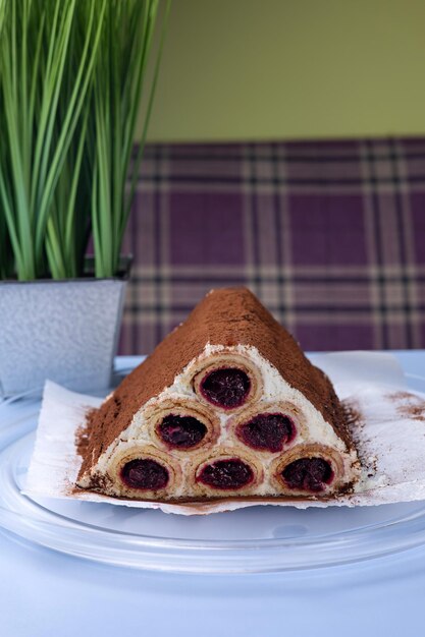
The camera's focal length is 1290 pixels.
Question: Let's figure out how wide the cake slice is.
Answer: around 12 centimetres

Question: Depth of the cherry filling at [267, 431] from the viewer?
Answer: around 62 centimetres

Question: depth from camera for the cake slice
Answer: around 61 centimetres

